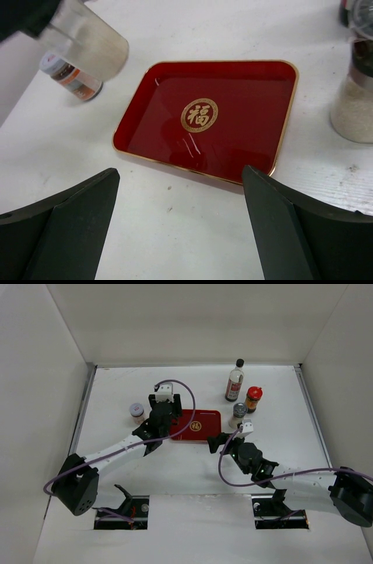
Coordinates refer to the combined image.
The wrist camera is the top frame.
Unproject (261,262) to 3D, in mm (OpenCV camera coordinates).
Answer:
(37, 60, 113)

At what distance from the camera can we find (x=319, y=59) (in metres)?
0.286

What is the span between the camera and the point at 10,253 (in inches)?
2.39

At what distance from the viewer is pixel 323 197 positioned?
0.219m

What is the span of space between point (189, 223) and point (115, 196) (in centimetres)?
14.2

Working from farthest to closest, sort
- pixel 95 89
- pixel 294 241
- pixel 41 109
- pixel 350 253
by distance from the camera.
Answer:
pixel 41 109
pixel 95 89
pixel 294 241
pixel 350 253

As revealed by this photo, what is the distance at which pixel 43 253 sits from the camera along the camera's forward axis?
0.073 m

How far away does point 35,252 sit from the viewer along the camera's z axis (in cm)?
7.0

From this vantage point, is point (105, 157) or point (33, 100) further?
point (33, 100)

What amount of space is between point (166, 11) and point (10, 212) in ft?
1.659

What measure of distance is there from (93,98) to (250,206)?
41.1 centimetres

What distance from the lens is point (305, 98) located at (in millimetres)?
271

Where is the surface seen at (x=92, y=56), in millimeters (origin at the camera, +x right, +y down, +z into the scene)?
(-110, -98, 263)

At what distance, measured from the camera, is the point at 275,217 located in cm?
9.3

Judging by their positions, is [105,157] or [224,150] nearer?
[224,150]

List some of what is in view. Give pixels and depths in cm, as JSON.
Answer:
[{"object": "tray", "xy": [157, 111], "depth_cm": 36.0}, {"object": "shaker", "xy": [355, 99], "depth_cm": 18.9}]

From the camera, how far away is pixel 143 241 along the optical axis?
0.276 meters

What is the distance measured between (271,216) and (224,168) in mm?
175
